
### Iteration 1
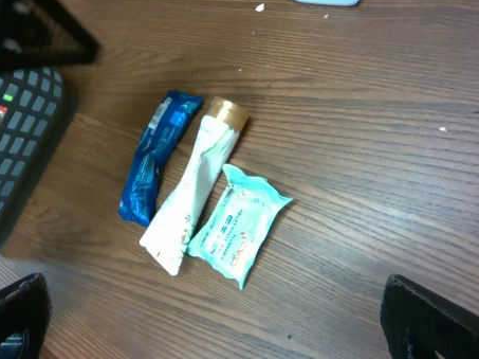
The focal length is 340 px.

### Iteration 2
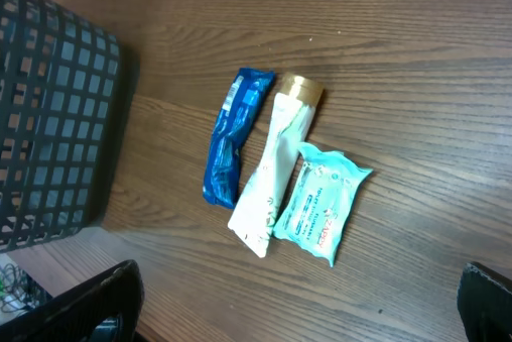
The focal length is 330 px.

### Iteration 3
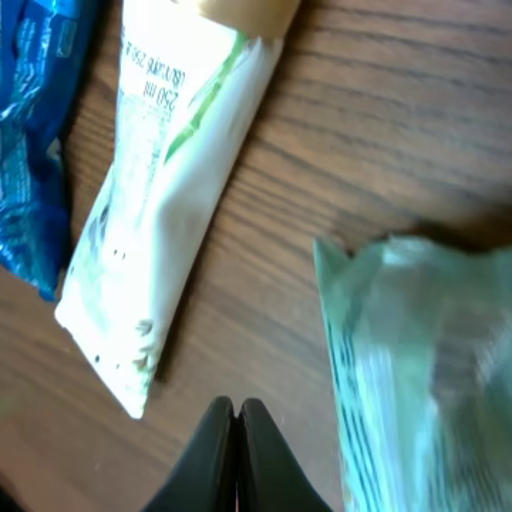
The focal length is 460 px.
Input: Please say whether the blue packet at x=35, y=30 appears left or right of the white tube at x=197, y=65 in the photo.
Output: left
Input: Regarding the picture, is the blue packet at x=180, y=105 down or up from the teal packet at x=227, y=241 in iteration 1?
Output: up
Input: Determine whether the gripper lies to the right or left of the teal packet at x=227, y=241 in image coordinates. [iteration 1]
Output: left
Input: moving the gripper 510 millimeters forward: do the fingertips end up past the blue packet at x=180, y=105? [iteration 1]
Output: yep
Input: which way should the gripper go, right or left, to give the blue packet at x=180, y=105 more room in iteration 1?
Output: right
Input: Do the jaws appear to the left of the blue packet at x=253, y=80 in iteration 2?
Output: nope
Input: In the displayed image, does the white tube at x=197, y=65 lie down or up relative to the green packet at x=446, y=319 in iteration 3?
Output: up
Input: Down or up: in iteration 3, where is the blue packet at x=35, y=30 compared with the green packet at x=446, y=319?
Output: up
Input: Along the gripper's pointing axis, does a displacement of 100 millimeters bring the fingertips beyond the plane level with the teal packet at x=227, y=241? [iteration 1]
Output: nope
